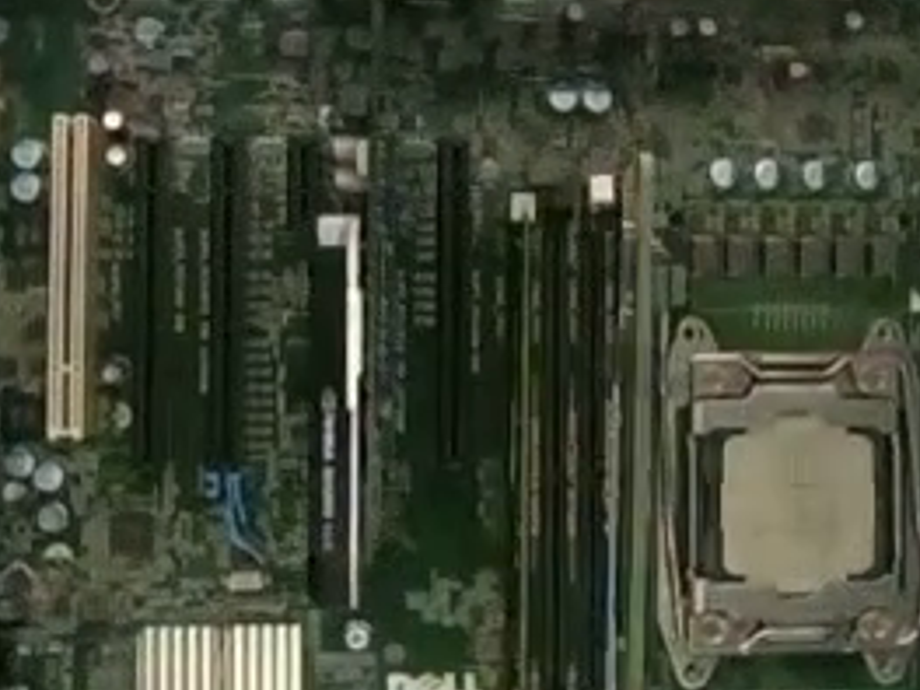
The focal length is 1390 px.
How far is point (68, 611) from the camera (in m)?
0.372
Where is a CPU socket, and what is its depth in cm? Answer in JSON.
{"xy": [792, 460], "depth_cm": 38.4}
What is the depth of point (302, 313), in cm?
38.1
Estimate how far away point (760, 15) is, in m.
0.395
